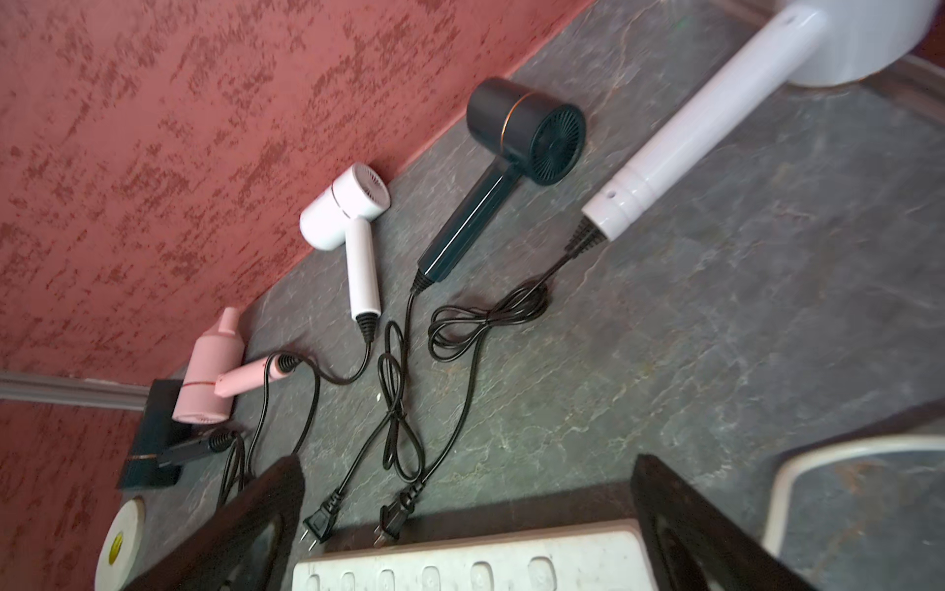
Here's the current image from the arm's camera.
how far left-right is the plug @ column 320, row 522 relative to the hand
[1] 14.4 cm to the left
[2] 14.4 cm to the right
1
In gripper terms, how much left/right and up/down until the tool tip points at the corner white blow dryer @ column 825, row 42?
[1] 21.4 cm to the right; 12.3 cm up
[2] 21.4 cm to the right; 12.3 cm down
[3] 21.4 cm to the left; 12.3 cm down
[4] 21.4 cm to the left; 12.3 cm up
1
camera view, up or down, to get the fingers pointed at the plug @ column 320, row 522
[1] down
[2] up
1
Teleop check — nudging the hand 8 cm forward, would it still be short of the plug @ column 320, row 522?
[1] Yes
[2] No
1
How far is the corner white blow dryer @ column 825, row 42 in front of your fingers, counting only the gripper's forward direction?
[1] 48.3 cm
[2] 17.9 cm
[3] 29.4 cm
2
